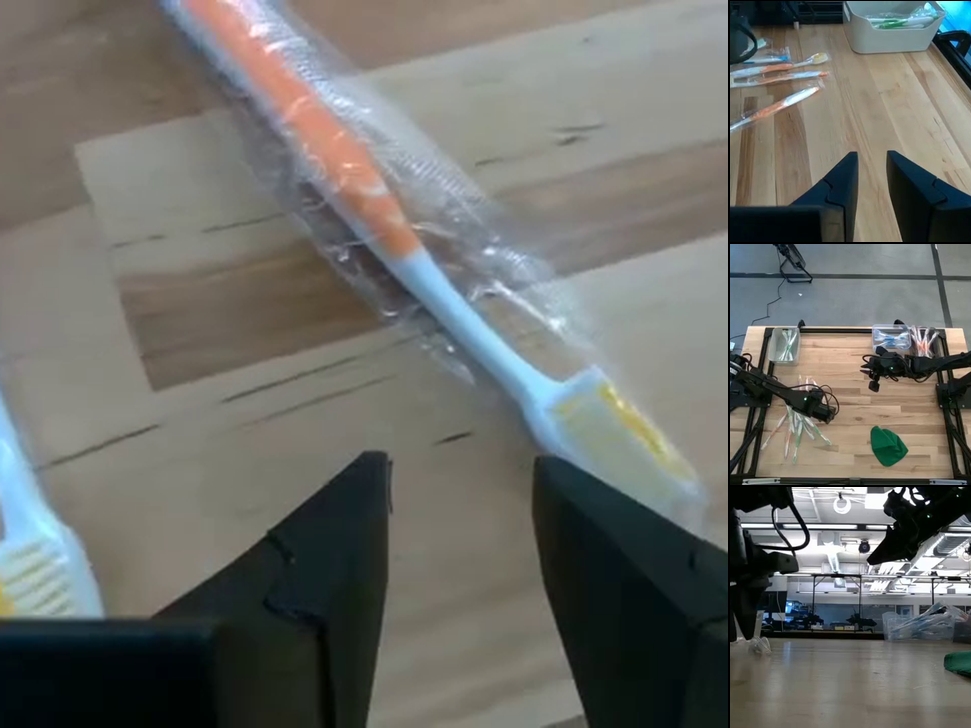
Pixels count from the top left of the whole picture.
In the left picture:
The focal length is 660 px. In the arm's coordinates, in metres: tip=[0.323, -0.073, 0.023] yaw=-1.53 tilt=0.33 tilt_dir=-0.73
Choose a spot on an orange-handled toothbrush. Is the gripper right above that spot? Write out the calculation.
Orange-handled toothbrush: at (415, 263)
Where the gripper would land: (437, 464)
Offset right in the picture: about -0.005 m
Offset up in the picture: about 0.036 m
Picture right, in the arm's axes = (cos(yaw), sin(yaw)) = (cos(-1.53), sin(-1.53)) = (0.041, -0.999)
Picture up, in the arm's axes = (-sin(yaw), cos(yaw)) = (0.999, 0.041)
Move = offset right * picture right + offset up * picture up = -0.005 * (0.041, -0.999) + 0.036 * (0.999, 0.041) = (0.036, 0.006) m
Target = tip + move = (0.323, -0.073) + (0.036, 0.006) = (0.359, -0.067) m
Length of the move = sqrt(0.036^2 + 0.006^2) = 0.036 m
Lined up (within 0.02 m)? 0.036 >= 0.02, so no
